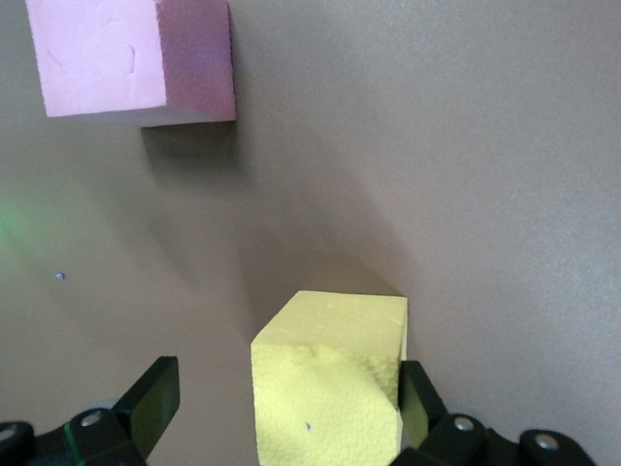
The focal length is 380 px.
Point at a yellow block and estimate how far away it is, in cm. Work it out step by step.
Location: (328, 354)
Endpoints: (253, 378), (397, 378)
Apparent span = 397 − 253 = 144 px
Physical span ≈ 5.6 cm
Depth = focal length × physical span / apparent span = 380 × 5.6 / 144 = 14.8 cm
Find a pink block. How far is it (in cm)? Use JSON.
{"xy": [130, 62], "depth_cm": 14.7}
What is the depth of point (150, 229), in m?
0.228
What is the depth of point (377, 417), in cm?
14.1
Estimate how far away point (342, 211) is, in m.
0.194
